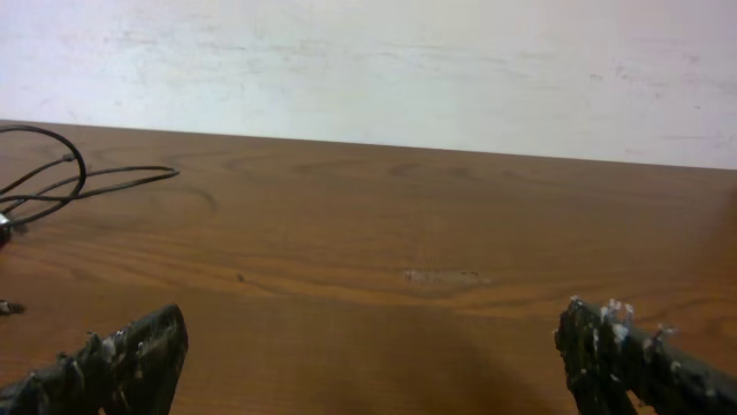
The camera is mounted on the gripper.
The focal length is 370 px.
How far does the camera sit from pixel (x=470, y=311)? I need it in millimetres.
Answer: Estimated at 318 mm.
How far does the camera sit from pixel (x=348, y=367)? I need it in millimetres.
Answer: Estimated at 271 mm.
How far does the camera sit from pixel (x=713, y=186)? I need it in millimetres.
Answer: Estimated at 530 mm.
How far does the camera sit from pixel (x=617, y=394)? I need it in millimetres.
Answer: Estimated at 81 mm.
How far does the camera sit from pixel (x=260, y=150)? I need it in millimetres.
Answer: Estimated at 574 mm.
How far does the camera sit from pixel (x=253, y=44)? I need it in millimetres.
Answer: Estimated at 535 mm.
